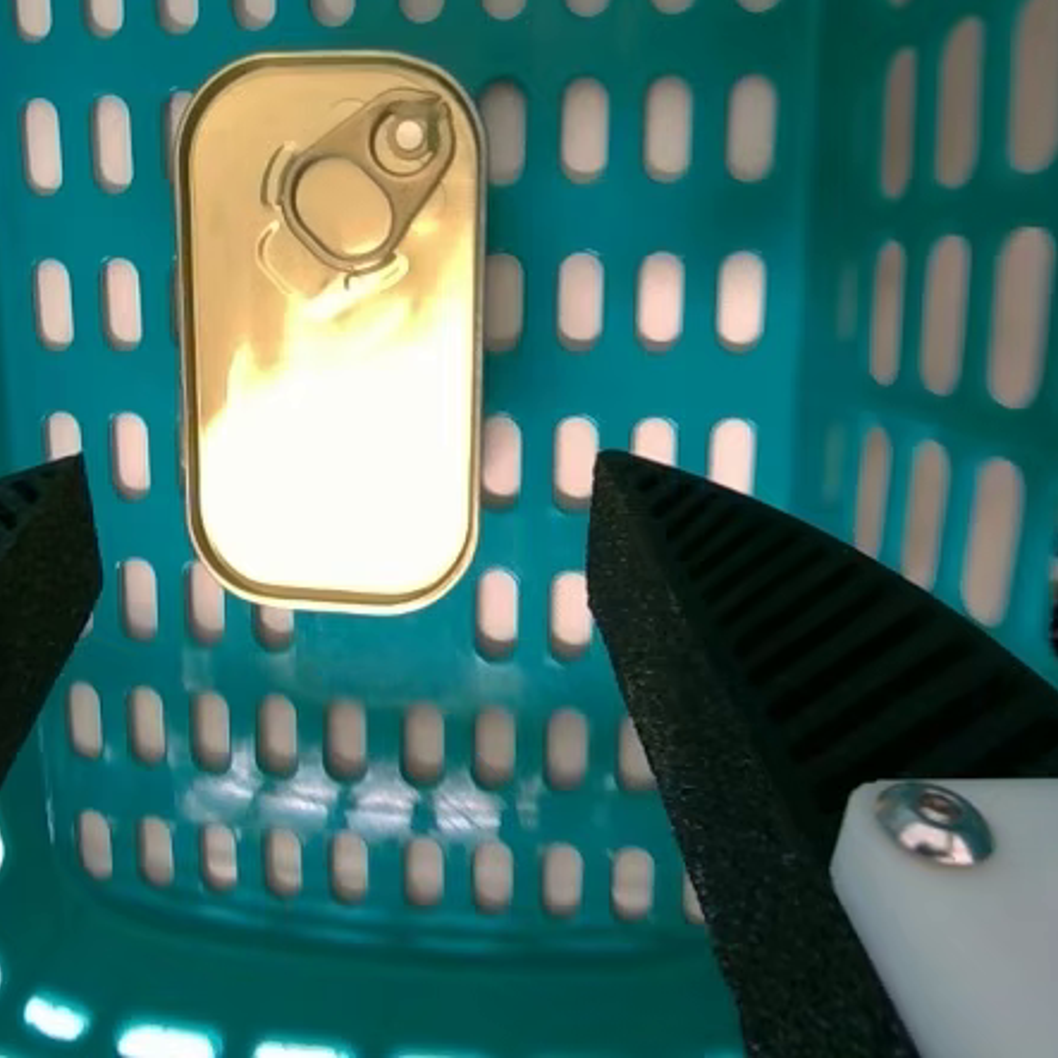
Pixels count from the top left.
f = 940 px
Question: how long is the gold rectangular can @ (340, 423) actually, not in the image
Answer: around 0.106 metres

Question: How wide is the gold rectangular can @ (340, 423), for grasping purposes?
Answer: About 0.059 metres across.

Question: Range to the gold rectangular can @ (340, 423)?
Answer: 0.182 metres.

